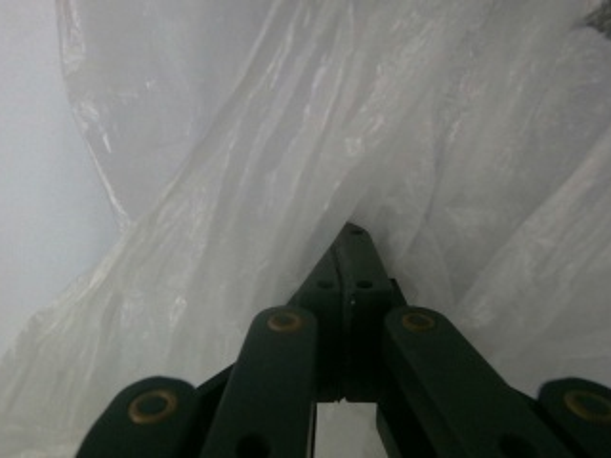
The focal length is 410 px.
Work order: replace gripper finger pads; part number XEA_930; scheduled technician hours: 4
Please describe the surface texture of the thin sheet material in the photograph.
It is wrinkled and creased, with shiny highlights along its folds.
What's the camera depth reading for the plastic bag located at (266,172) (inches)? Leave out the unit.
5.0
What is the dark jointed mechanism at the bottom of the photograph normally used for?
Grasping and holding objects
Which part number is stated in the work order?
XEA_930
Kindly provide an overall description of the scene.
A dark robotic gripper with its jaws brought together extends upward from the bottom of the view. Beyond it lies crumpled, translucent plastic that covers most of the scene. A smooth, pale surface is visible along the left side.
